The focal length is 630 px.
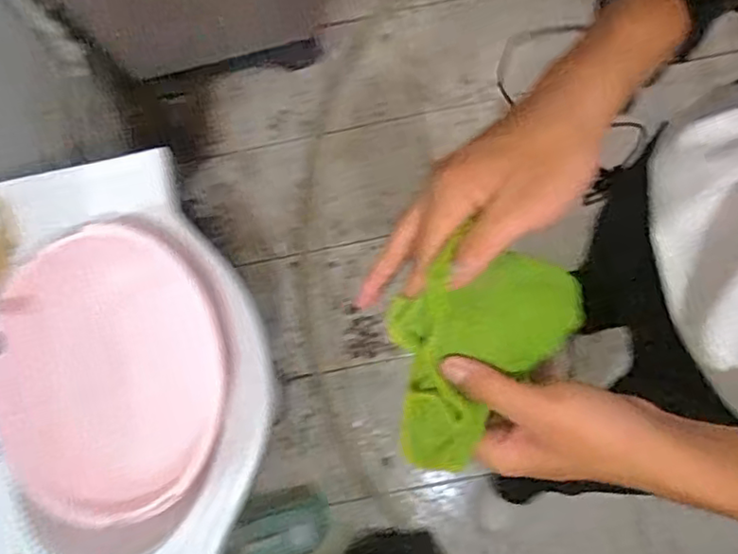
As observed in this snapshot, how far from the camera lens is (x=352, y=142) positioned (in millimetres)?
1637

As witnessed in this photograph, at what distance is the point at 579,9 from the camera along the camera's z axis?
168.0 centimetres

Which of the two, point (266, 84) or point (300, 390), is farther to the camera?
point (266, 84)

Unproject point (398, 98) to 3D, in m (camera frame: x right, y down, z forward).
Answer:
(0.079, -0.471, 1.663)

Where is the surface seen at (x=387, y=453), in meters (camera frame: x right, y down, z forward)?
(0.043, 0.411, 1.480)

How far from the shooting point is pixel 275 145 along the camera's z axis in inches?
64.89

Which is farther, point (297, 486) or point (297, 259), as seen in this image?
point (297, 259)

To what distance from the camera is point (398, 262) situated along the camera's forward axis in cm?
38.4

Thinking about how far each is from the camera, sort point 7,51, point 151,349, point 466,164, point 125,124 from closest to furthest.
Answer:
1. point 466,164
2. point 151,349
3. point 7,51
4. point 125,124

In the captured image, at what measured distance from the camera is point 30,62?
53.49 inches

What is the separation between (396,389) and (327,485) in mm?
268

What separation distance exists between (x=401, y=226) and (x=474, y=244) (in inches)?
2.24

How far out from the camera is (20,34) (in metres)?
1.31

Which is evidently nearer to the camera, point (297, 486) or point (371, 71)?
point (297, 486)

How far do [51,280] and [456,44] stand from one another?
1256mm

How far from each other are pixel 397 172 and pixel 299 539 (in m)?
0.89

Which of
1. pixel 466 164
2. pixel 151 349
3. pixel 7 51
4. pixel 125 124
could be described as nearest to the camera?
pixel 466 164

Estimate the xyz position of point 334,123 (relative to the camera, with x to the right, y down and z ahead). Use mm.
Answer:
(-90, -403, 1663)

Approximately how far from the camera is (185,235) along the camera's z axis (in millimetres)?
818

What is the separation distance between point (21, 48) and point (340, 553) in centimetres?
125.9

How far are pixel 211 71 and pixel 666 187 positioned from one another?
141.0 cm

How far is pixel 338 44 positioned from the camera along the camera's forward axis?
66.06 inches

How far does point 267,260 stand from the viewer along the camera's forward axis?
1580mm
